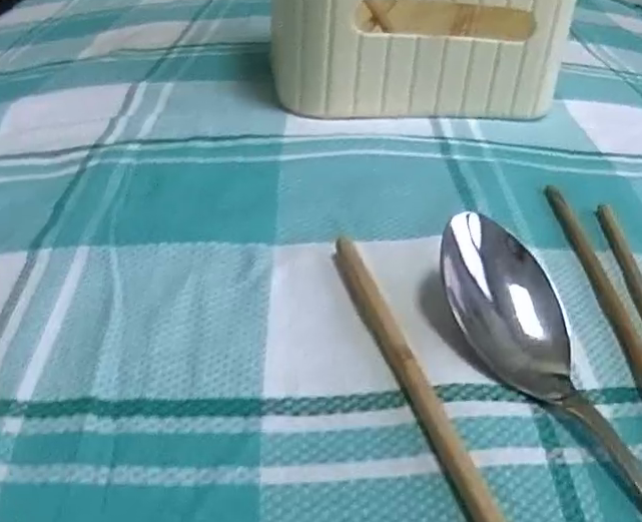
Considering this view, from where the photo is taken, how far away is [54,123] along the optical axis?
329 millimetres

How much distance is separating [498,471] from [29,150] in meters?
0.28

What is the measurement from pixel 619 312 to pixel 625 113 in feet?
0.75

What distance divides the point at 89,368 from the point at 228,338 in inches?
1.73

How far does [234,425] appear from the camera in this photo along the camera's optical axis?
0.523 feet

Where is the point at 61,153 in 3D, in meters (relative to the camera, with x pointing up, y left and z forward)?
(0.060, 0.133, 0.297)

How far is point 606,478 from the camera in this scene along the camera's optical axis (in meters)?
0.14

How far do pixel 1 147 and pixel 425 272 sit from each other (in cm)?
24.7

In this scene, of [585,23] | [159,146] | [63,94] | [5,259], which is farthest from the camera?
[585,23]

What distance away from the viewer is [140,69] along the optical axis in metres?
0.40

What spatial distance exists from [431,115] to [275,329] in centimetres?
18.5

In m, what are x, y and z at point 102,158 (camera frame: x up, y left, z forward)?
(0.053, 0.106, 0.287)

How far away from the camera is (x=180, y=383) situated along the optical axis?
17.1 cm

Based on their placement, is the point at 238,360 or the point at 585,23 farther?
the point at 585,23

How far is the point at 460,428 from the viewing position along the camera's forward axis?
156 millimetres

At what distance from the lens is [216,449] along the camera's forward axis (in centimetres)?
15.3

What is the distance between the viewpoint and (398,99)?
319 millimetres

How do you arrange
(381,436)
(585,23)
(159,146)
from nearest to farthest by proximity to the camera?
(381,436) → (159,146) → (585,23)

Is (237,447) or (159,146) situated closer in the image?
(237,447)

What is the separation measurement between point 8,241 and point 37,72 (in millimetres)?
243

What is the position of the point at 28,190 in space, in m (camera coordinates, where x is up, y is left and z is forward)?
(0.039, 0.137, 0.268)

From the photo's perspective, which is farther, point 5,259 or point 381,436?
point 5,259

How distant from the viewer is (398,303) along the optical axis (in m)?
0.20
